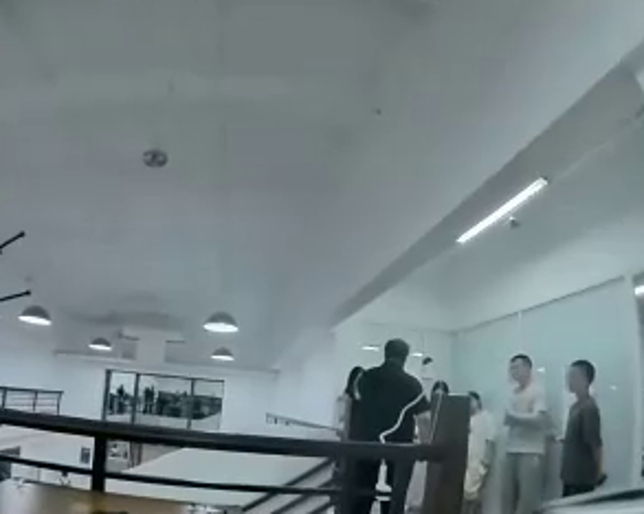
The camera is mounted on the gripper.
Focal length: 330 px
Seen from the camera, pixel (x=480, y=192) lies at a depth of 171.0 centimeters.
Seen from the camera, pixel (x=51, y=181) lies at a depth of 335.4 centimeters.
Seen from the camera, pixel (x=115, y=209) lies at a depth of 401.6 centimeters.
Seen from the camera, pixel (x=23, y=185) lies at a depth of 327.0 centimeters.
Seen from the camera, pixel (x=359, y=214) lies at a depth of 320.7 centimeters.
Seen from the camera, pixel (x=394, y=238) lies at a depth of 249.0 centimeters.
